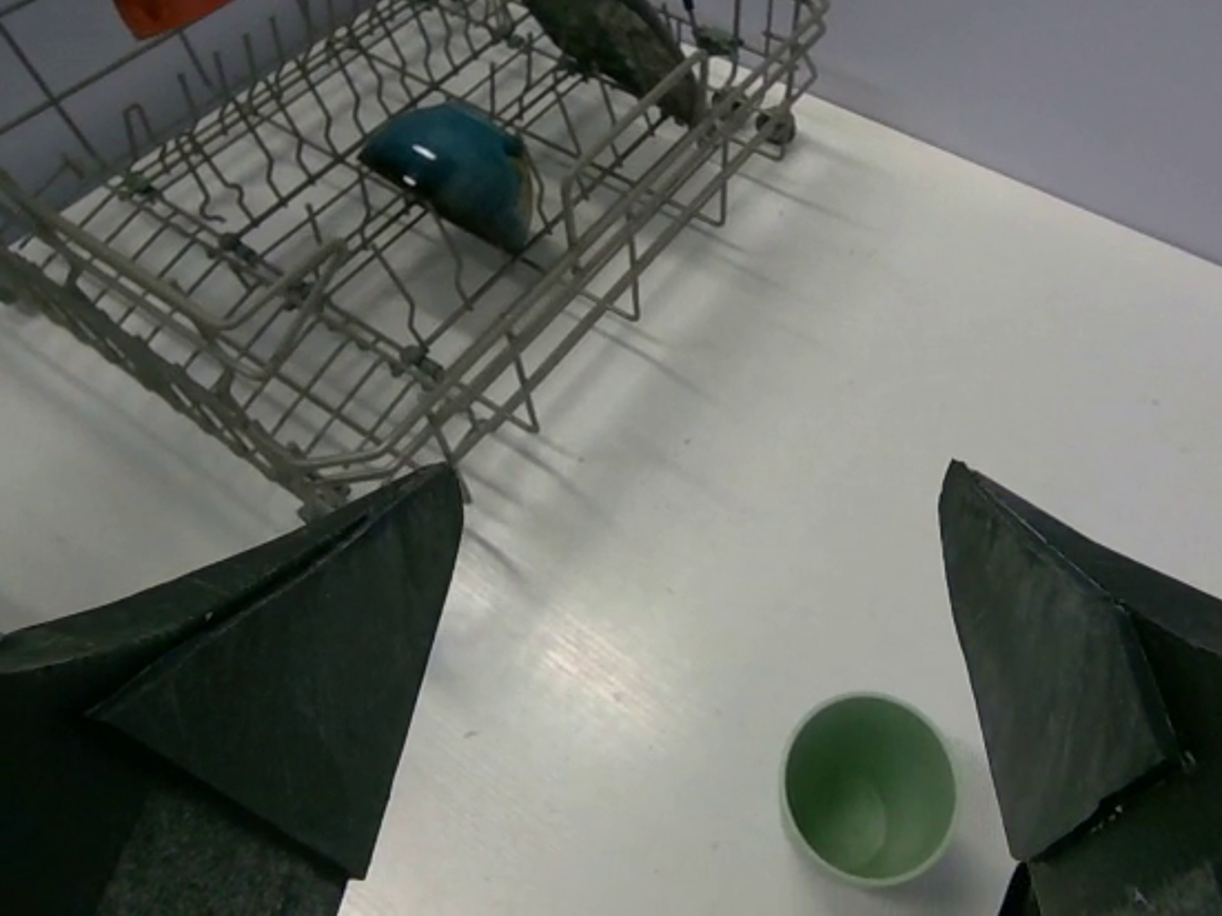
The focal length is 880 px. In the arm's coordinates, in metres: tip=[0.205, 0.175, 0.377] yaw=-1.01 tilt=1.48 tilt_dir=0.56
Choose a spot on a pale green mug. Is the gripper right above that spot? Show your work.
Pale green mug: at (870, 777)
Spot straight below the gripper: (720, 820)
Gap right in the image ≈ 0.078 m
Gap up in the image ≈ 0.017 m
Image right, in the arm's axes = (cos(yaw), sin(yaw)) = (cos(-1.01), sin(-1.01)) = (0.532, -0.847)
Image up, in the arm's axes = (-sin(yaw), cos(yaw)) = (0.847, 0.532)
Move = gap right × image right + gap up × image up = 0.078 × (0.532, -0.847) + 0.017 × (0.847, 0.532) = (0.056, -0.057) m
Goal = tip + move = (0.205, 0.175) + (0.056, -0.057) = (0.261, 0.118) m
Length of the move = √(0.056² + (-0.057)²) = 0.080 m
Lined up (within 0.02 m)? 0.080 ≥ 0.02, so no
